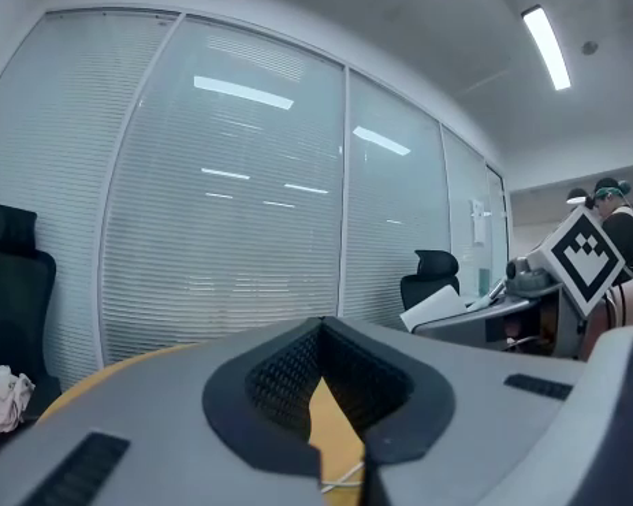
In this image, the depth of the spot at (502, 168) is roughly 94.1 in.
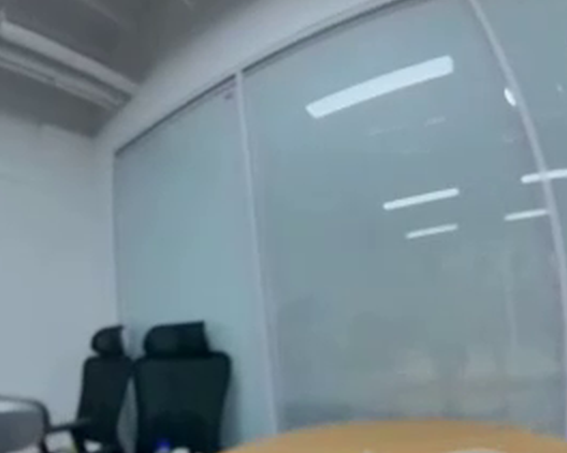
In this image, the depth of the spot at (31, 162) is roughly 71.2 in.
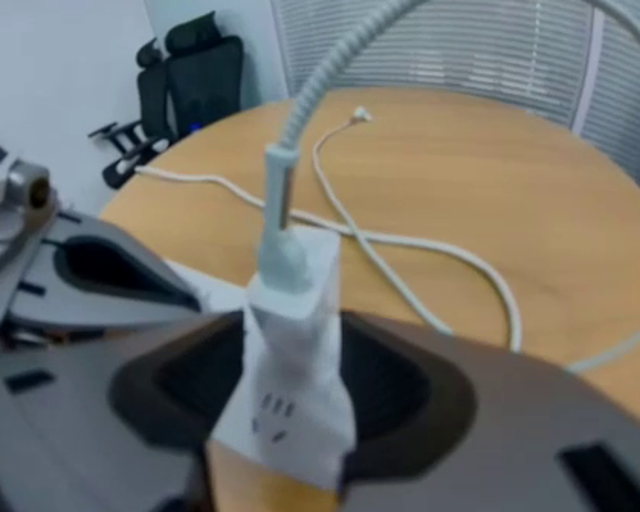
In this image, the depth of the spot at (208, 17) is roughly 23.1 in.
